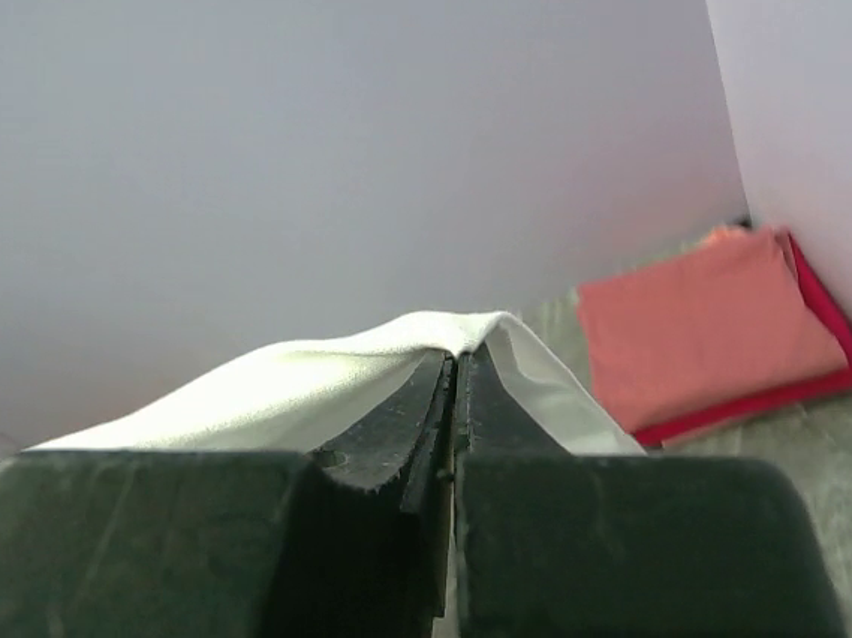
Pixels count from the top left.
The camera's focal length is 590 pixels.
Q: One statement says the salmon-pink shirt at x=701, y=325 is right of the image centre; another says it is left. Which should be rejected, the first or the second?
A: the second
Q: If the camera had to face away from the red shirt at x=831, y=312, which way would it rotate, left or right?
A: left
